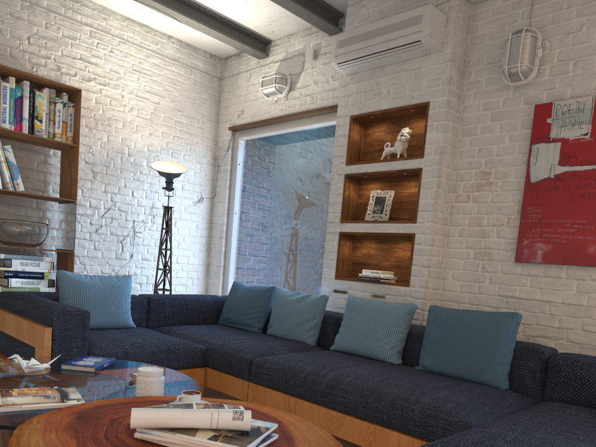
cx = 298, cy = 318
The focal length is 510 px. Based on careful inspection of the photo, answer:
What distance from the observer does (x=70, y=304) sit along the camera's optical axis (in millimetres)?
3370

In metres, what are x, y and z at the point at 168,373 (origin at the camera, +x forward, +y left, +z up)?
(2.39, 0.61, -0.26)

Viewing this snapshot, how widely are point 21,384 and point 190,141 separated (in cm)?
374

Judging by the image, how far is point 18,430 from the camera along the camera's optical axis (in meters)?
1.41

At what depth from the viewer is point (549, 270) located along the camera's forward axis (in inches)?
120

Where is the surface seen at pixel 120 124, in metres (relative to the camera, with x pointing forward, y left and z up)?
(4.60, 1.61, 1.75)

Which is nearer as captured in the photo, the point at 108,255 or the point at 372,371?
the point at 372,371

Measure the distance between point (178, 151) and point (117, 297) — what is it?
211 centimetres

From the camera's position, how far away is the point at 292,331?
3721mm

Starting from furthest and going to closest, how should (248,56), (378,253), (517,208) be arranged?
(248,56) > (378,253) > (517,208)

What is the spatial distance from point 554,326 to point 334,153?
2073 millimetres

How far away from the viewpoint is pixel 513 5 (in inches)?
125

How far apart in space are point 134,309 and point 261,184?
6.34ft

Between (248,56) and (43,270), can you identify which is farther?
(248,56)

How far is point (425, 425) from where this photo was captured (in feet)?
7.36

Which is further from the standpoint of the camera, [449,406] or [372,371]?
[372,371]

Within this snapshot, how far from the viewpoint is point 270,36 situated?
4669 millimetres

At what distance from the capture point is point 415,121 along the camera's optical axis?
12.1 ft

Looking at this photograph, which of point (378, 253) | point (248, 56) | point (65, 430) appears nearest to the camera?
point (65, 430)

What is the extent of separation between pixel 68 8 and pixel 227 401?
4.00 metres

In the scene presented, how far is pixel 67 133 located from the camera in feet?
13.1

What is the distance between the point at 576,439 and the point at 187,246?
420 centimetres

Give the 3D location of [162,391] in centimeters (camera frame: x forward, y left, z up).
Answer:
(199, 53, -29)
